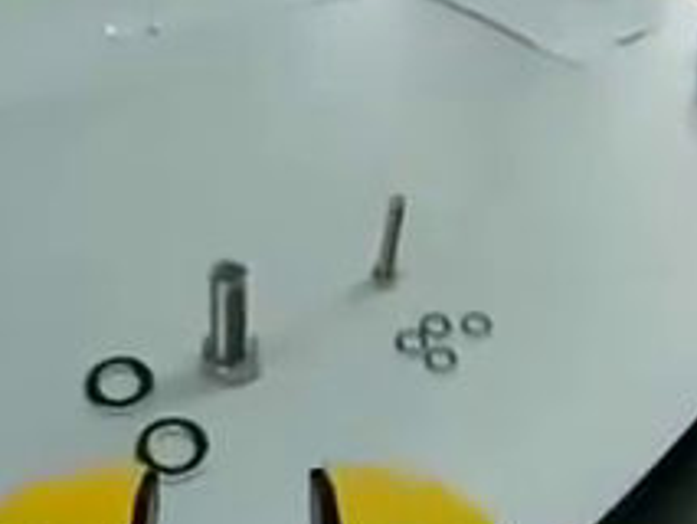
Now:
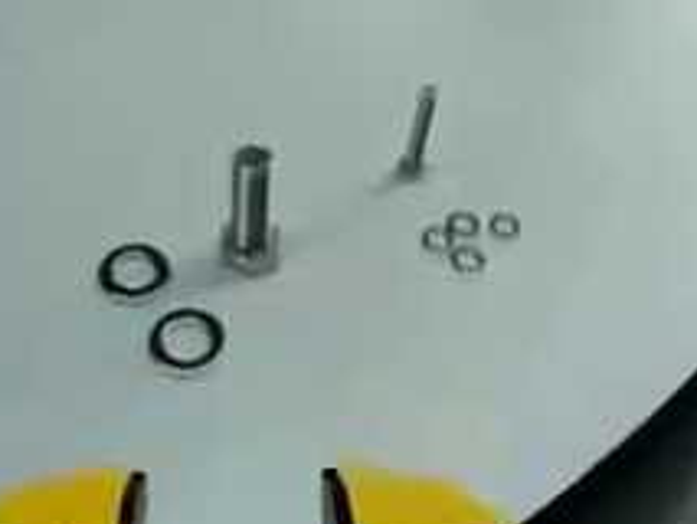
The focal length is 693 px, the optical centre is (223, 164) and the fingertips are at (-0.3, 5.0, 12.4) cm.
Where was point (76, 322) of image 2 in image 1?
[64, 431]
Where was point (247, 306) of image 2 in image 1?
[229, 413]
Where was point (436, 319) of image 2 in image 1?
[412, 416]
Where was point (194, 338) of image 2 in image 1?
[180, 445]
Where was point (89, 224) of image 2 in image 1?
[72, 336]
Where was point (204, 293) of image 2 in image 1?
[187, 402]
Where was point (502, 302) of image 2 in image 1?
[475, 398]
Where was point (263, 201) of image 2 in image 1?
[241, 313]
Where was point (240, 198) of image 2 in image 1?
[218, 311]
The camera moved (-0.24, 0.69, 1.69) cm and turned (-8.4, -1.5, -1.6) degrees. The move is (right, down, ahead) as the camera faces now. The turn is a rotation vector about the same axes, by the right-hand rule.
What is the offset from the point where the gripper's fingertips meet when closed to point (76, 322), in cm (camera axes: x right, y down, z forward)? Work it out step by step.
In image 1: (64, 431)
Lens distortion: too large to triangulate
Estimated depth ≈ 32.3 cm
Right of the camera ≈ -7.1 cm
Down from the camera ≈ 7.6 cm
Offset = (right, down, depth) − fingertips = (-7.1, 7.6, 32.3) − (-0.3, 5.0, 12.4) = (-6.8, 2.6, 19.9) cm
If I closed now, would that point be between the fingertips? no
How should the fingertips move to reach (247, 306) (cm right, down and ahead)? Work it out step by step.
In image 1: (229, 413)
Lens distortion: small
Corrected for the turn = (229, 413) rotated by (8.4, 1.5, 1.6) degrees = (241, 304)
Disparity in x = 241 − 247 = -6 px, too small to triangulate
Estimated depth ≈ 33.1 cm
Right of the camera = (x − centre x) × depth ÷ focal length = (247 − 223) × 33.1 ÷ 693 = 1.1 cm
Down from the camera = (y − centre y) × depth ÷ focal length = (306 − 164) × 33.1 ÷ 693 = 6.8 cm
Offset = (right, down, depth) − fingertips = (1.1, 6.8, 33.1) − (-0.3, 5.0, 12.4) = (1.4, 1.8, 20.7) cm
If I closed now, would that point be between the fingertips? no
